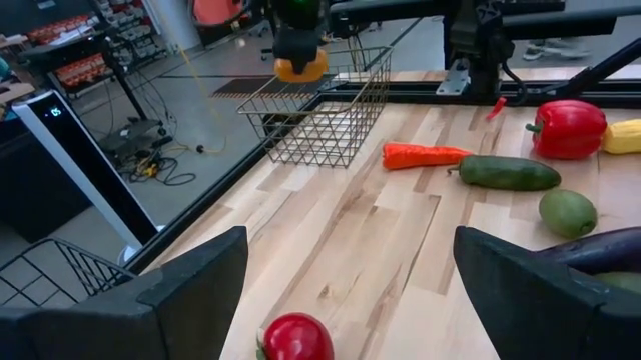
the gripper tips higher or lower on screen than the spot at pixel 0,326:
higher
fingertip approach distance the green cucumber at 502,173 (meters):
0.32
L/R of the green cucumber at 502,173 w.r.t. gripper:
right
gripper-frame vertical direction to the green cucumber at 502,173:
down
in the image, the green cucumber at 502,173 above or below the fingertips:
above
